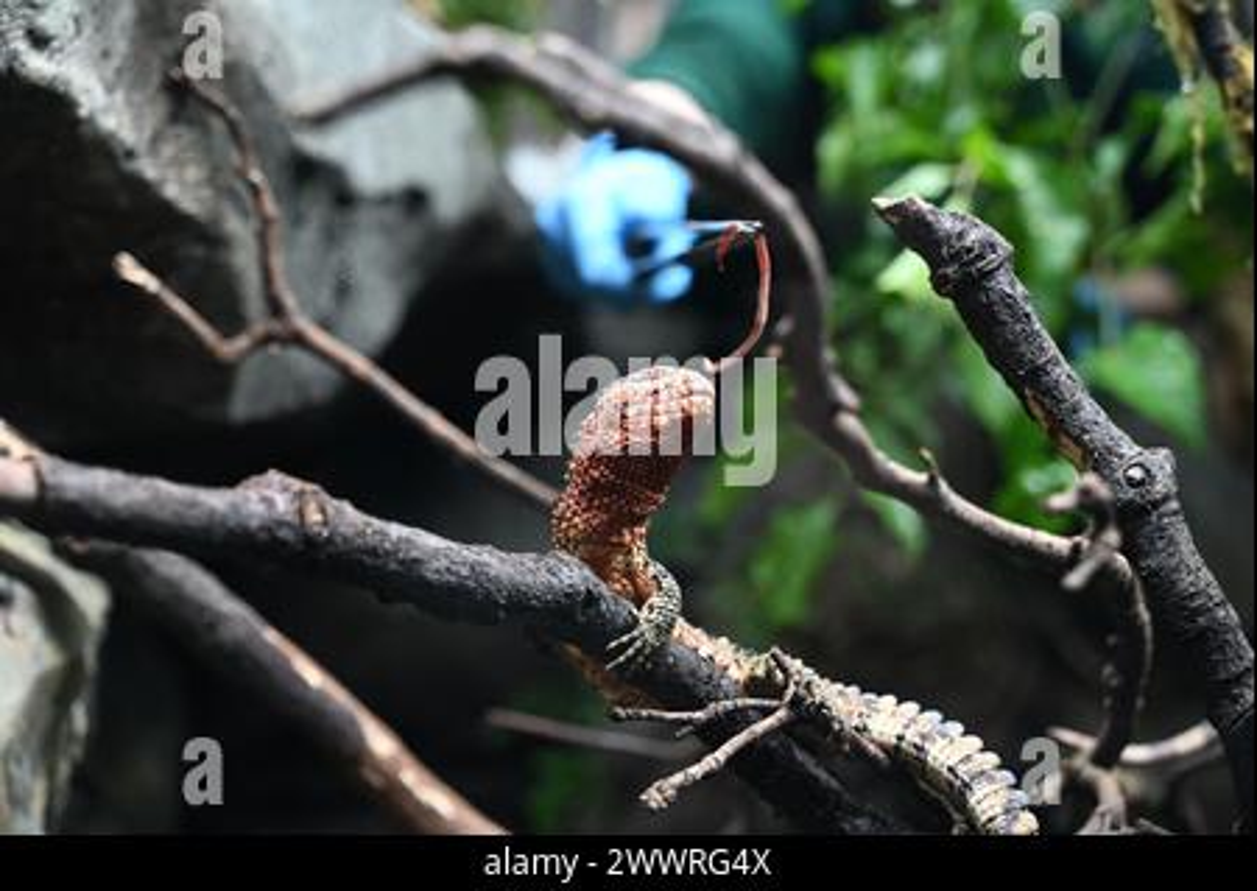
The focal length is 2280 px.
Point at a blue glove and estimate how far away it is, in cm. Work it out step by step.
Position in the image: (618, 224)
Edges: (604, 297), (632, 149)
Span in pixels = sqrt((632 - 604)**2 + (297 - 149)**2) = 151 px
Physical span ~ 8.1 cm
Distance from the camera = focal length * physical span / span in pixels = 2280 * 8.1 / 151 = 122.3 cm
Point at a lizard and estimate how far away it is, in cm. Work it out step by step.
Position in the image: (769, 682)
Edges: (585, 420), (993, 833)
Span in pixels = sqrt((993 - 585)**2 + (833 - 420)**2) = 581 px
Physical span ~ 19.7 cm
Distance from the camera = focal length * physical span / span in pixels = 2280 * 19.7 / 581 = 77.3 cm
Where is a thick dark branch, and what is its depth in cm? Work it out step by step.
Position in the image: (750, 196)
Edges: (470, 29), (1118, 571)
Span in pixels = sqrt((1118 - 470)**2 + (571 - 29)**2) = 845 px
Physical span ~ 39.5 cm
Distance from the camera = focal length * physical span / span in pixels = 2280 * 39.5 / 845 = 106.6 cm
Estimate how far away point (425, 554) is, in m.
0.70
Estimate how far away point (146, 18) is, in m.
0.94
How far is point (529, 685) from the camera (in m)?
1.35
